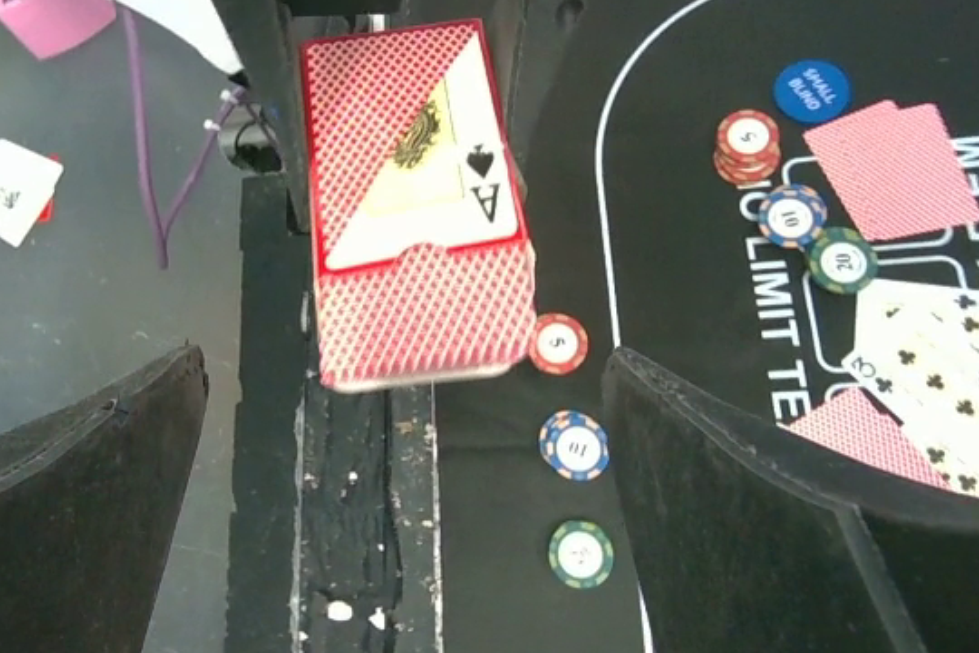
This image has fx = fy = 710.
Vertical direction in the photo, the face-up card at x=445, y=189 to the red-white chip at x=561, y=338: down.
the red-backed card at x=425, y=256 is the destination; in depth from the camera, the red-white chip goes closer
